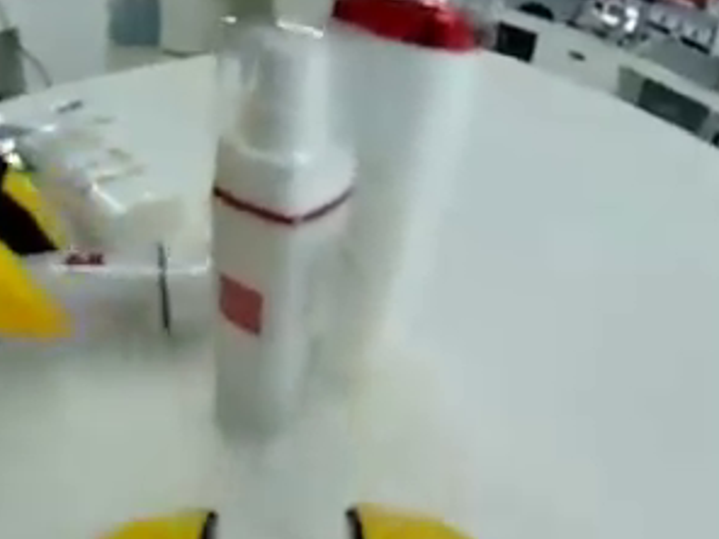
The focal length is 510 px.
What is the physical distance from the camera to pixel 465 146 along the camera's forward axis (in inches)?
16.42

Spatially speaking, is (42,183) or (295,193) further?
(42,183)

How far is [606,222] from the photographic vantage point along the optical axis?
0.348 metres

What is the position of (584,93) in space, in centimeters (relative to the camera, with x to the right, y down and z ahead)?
(40.4, -30.8, 80.0)

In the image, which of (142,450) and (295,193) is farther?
(142,450)

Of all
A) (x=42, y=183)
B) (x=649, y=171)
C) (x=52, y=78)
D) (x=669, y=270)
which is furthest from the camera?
(x=52, y=78)

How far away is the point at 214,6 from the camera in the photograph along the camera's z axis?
2.998 metres

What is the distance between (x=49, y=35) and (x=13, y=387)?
194.4cm

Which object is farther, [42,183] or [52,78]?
[52,78]

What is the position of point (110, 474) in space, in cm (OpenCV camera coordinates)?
(-7.4, 6.3, 13.3)

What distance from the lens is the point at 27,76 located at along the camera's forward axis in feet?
4.854

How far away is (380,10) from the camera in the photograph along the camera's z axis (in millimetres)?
116

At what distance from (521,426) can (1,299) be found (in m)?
0.187

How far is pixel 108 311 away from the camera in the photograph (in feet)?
0.566

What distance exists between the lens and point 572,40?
6.245 feet

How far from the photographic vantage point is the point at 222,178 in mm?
114

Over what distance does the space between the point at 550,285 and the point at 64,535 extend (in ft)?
0.816

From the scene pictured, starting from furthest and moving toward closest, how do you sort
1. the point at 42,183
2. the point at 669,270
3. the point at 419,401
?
the point at 669,270 → the point at 42,183 → the point at 419,401

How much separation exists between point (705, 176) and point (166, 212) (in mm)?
659

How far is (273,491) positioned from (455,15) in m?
0.141

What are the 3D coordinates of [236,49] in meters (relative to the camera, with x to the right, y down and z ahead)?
(-0.026, -0.049, 0.104)

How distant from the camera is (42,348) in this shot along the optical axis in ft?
0.544
